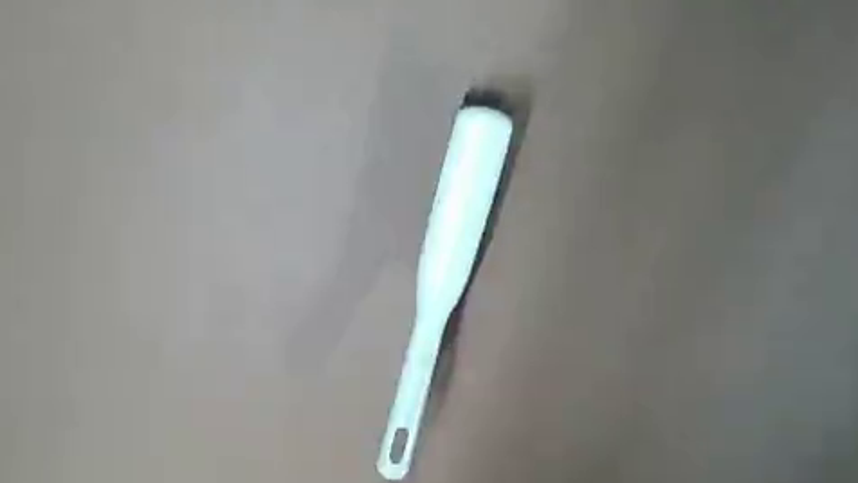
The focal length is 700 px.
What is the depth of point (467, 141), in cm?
46.7
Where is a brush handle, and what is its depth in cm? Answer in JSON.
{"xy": [406, 415], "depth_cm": 52.0}
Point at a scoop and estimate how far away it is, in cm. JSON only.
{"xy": [482, 130], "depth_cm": 46.3}
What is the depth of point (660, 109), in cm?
49.4
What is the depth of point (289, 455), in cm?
63.4
